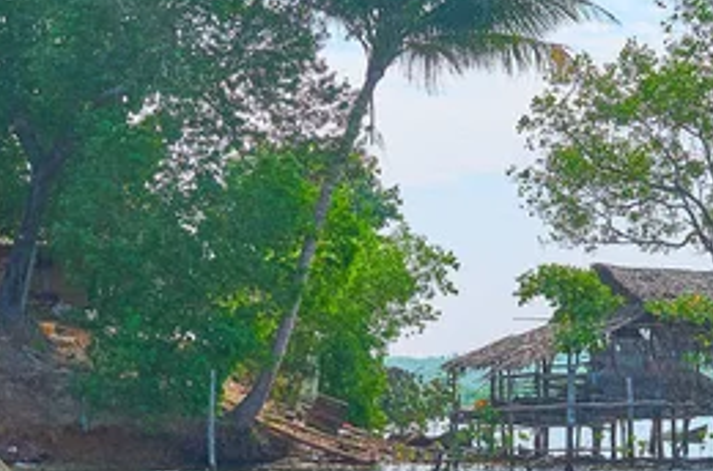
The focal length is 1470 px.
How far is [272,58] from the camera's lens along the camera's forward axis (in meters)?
33.6

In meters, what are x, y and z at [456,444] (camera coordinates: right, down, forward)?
(2.44, 5.12, 35.63)

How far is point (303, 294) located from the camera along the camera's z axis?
36.5 meters

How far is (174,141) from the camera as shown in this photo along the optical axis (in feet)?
108

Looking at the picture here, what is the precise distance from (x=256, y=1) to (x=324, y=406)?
46.8 ft

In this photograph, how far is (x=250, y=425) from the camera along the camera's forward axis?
34462 millimetres

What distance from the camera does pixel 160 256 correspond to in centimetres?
3159

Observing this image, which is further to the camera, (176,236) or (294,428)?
(294,428)

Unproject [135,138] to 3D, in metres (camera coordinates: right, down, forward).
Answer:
(-4.67, -2.06, 31.79)

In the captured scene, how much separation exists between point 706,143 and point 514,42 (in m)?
6.32

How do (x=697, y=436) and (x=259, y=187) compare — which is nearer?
(x=259, y=187)

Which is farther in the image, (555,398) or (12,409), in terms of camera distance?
(555,398)

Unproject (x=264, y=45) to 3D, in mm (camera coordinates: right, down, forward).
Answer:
(-2066, -4316, 33826)

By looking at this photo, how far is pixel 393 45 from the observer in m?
35.2

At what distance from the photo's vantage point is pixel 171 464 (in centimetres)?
3314

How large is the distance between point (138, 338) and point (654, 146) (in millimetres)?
15367

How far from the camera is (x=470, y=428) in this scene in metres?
36.5

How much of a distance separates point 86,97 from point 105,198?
251 cm

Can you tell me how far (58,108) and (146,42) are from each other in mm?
2626

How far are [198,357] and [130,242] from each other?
285 cm

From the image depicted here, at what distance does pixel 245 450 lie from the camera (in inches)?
1344
